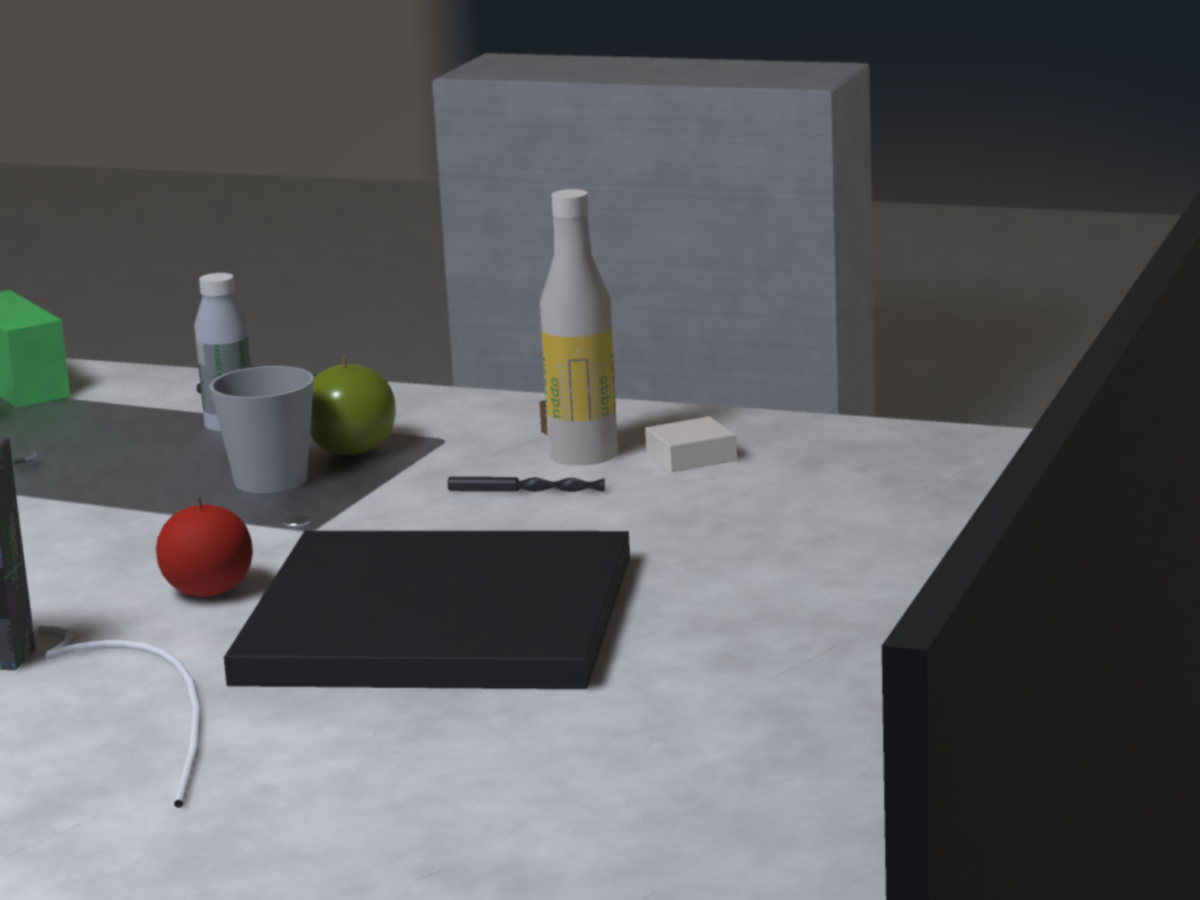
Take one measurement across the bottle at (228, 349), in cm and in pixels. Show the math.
Real size: about 4.7 cm
Opposite edges: (197, 353), (249, 348)
Apparent size = sqrt((249 - 197)^2 + (353 - 348)^2) = 52 px
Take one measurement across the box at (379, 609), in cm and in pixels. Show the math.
Real size: about 26.3 cm
Opposite edges: (254, 609), (612, 610)
Apparent size = sqrt((612 - 254)^2 + (610 - 609)^2) = 358 px
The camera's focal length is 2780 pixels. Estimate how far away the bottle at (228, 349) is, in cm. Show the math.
Distance from the camera = focal length * real size / apparent size = 2780 * 4.7 / 52 = 251.3 cm
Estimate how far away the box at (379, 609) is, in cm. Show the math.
Distance from the camera = focal length * real size / apparent size = 2780 * 26.3 / 358 = 204.2 cm
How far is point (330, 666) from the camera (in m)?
1.950
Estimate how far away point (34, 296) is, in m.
6.425
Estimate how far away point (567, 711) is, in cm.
189.9
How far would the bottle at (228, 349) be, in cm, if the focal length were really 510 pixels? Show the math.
Distance from the camera = focal length * real size / apparent size = 510 * 4.7 / 52 = 46.1 cm
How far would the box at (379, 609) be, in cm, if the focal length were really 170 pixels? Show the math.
Distance from the camera = focal length * real size / apparent size = 170 * 26.3 / 358 = 12.5 cm
